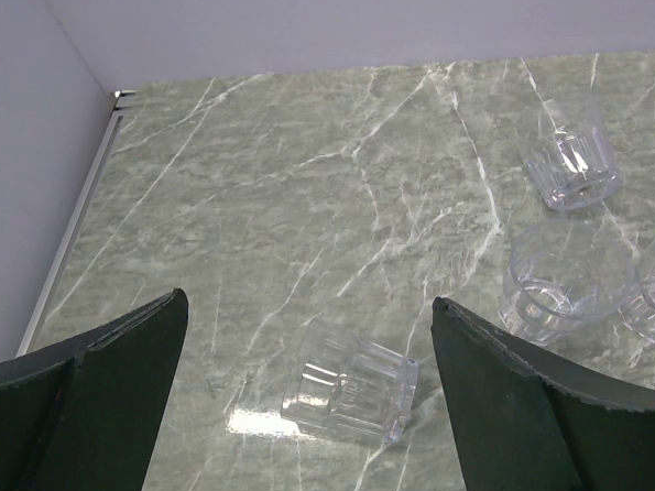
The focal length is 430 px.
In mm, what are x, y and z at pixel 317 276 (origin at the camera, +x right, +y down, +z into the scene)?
(-10, 32, 437)

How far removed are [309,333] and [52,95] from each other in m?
0.449

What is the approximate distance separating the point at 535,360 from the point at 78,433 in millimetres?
95

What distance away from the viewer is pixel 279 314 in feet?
1.379

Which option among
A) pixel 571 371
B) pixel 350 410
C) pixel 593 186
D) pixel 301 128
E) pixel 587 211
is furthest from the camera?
pixel 301 128

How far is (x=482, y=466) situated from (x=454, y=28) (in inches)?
21.85

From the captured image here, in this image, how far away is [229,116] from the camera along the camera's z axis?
57.2cm

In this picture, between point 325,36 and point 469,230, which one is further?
point 325,36

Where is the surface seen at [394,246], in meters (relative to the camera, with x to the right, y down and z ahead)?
(0.069, 0.001, 0.444)

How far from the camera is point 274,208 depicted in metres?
0.486

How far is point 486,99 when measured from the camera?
53.1 centimetres

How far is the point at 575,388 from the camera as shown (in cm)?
7.3

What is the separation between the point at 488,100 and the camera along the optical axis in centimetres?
53.0

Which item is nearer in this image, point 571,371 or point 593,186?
point 571,371

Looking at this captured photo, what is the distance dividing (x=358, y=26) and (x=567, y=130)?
0.284 metres

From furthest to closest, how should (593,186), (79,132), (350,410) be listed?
(79,132), (593,186), (350,410)

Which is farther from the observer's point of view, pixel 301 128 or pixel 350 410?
pixel 301 128

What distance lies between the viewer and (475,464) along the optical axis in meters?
0.105

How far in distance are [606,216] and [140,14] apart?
1.940 feet

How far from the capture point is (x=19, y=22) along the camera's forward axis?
1.624 ft

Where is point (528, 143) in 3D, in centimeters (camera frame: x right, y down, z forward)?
(21.2, -10.7, 45.4)

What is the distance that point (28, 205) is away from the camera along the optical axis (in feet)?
1.618

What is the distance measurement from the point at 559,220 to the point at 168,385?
0.419m
